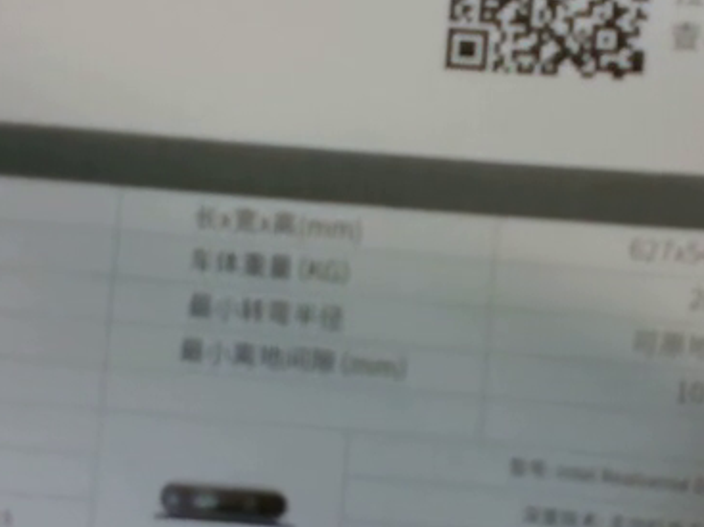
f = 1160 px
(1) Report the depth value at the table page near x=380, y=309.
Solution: Approximately 134 mm.
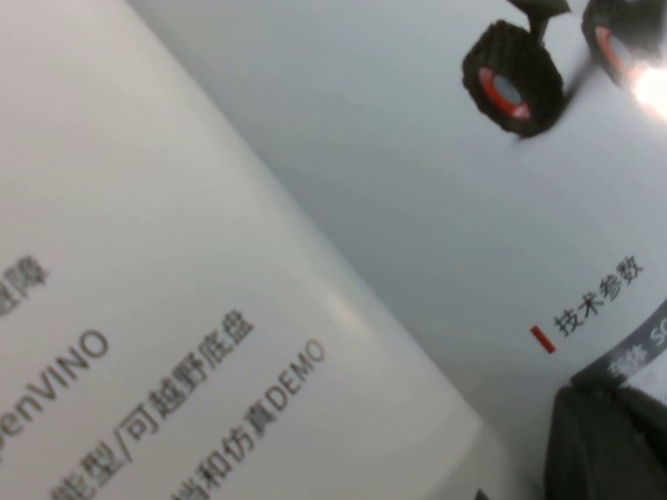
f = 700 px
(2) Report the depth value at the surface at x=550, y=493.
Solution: Approximately 109 mm.
